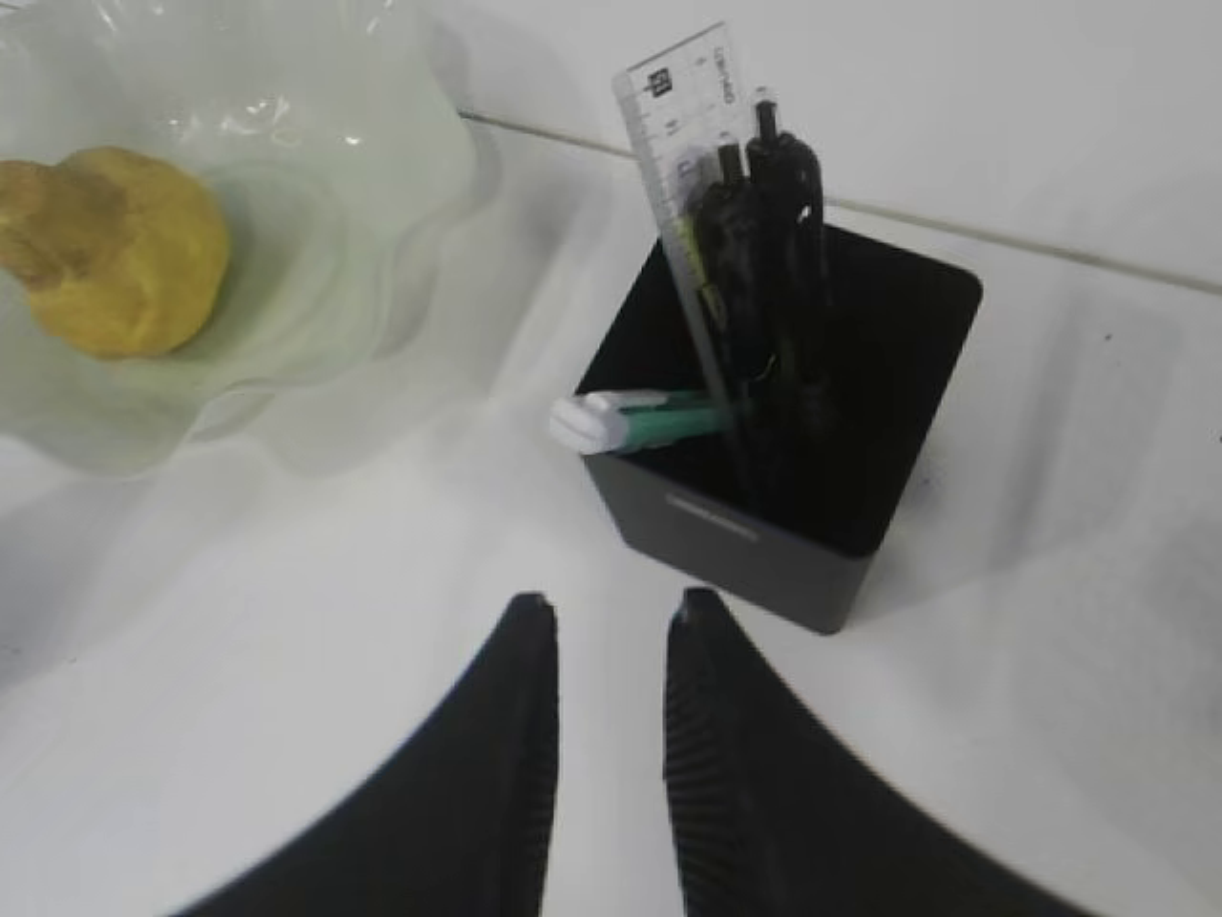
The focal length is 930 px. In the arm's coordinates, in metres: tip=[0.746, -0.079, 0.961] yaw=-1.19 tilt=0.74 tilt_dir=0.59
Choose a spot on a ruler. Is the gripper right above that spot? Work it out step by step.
Ruler: at (682, 119)
Spot straight below the gripper: (704, 666)
Error right in the image ≈ 0.009 m, after correcting for the viewing angle (in raw pixels, the point is left of the landing spot)
Error up in the image ≈ 0.109 m
Image right, in the arm's axes = (cos(yaw), sin(yaw)) = (cos(-1.19), sin(-1.19)) = (0.372, -0.928)
Image up, in the arm's axes = (-sin(yaw), cos(yaw)) = (0.928, 0.372)
Move = error right × image right + error up × image up = 0.009 × (0.372, -0.928) + 0.109 × (0.928, 0.372) = (0.105, 0.032) m
New position = tip + move = (0.746, -0.079) + (0.105, 0.032) = (0.851, -0.047) m
Distance to move = √(0.105² + 0.032²) = 0.110 m
Lined up (within 0.02 m)? 0.110 ≥ 0.02, so no
